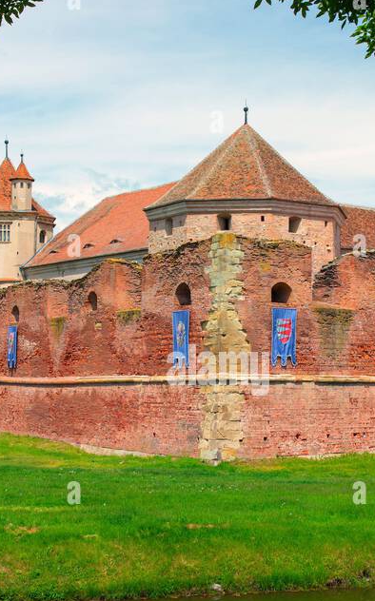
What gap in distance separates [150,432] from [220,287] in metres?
4.00

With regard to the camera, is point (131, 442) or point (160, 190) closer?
point (131, 442)

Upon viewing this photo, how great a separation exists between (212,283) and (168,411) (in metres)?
3.18

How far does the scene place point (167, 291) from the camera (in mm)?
22504

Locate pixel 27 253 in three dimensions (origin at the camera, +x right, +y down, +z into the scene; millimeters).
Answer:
(-10342, -2946, 61171)

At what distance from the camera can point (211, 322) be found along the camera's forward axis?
68.3 ft

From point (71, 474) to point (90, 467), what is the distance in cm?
187

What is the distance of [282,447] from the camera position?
20.6m

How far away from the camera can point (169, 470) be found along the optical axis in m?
19.1

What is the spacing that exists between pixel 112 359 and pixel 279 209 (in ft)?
50.5

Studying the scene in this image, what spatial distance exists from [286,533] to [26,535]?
138 inches

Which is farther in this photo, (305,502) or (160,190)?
(160,190)

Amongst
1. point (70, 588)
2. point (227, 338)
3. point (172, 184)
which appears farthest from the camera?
point (172, 184)

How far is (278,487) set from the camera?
54.0 feet

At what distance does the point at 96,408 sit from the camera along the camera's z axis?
79.3 feet

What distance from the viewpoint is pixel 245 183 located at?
37927mm

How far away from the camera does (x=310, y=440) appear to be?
21.0 metres

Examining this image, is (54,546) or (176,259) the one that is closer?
(54,546)

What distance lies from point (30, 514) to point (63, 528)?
113 cm

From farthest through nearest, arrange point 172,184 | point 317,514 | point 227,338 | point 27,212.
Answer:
1. point 27,212
2. point 172,184
3. point 227,338
4. point 317,514

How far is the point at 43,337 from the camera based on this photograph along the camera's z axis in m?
27.7

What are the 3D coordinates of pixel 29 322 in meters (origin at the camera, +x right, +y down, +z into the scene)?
(-4.83, 0.71, 28.62)

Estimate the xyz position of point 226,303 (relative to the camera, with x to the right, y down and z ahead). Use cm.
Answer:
(87, 9, 2066)
